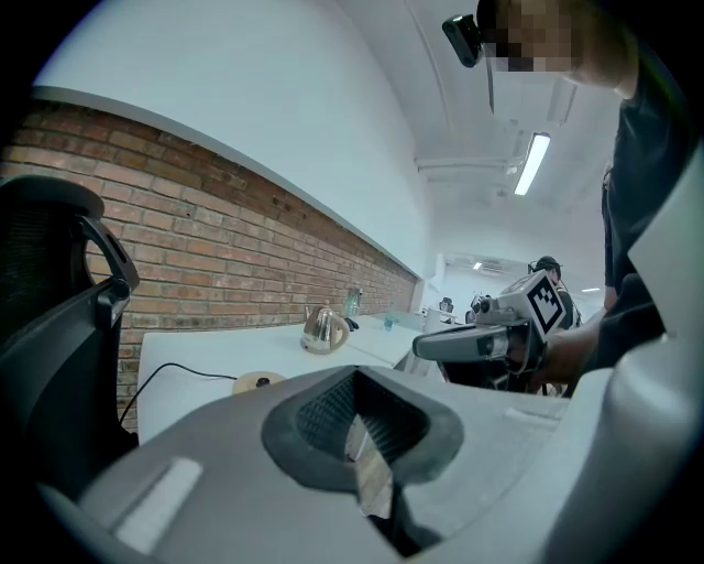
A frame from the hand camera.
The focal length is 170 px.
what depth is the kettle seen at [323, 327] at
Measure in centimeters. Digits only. 68.3
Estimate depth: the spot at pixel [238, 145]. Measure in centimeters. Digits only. 41.0
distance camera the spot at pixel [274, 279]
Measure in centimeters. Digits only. 80.4
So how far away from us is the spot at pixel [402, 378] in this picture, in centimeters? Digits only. 8.3
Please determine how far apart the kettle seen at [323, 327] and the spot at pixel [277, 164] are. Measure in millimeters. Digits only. 705
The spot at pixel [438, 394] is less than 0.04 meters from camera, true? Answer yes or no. No
